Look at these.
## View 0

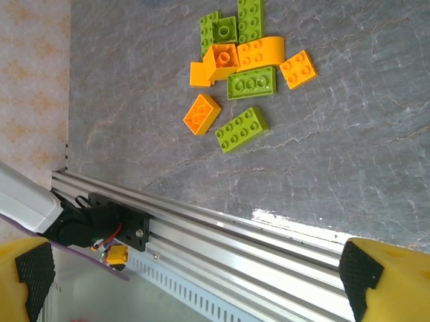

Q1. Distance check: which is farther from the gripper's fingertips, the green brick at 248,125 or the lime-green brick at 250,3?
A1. The lime-green brick

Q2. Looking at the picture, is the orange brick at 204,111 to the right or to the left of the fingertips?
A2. Right

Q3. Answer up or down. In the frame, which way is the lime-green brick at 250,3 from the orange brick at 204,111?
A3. Up

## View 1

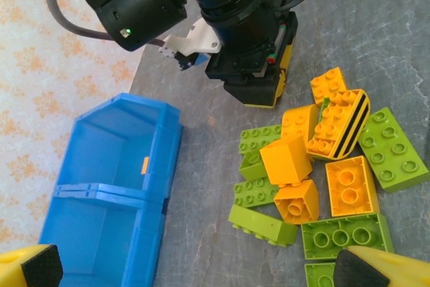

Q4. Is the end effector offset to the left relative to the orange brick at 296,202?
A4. Yes

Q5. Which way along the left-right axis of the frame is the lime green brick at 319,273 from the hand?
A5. Right

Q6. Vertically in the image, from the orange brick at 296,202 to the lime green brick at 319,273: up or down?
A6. Down

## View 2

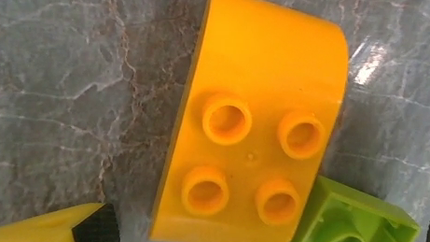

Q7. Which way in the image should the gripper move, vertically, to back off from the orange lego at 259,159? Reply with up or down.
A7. Down

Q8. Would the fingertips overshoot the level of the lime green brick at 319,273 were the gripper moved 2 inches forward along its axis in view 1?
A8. No

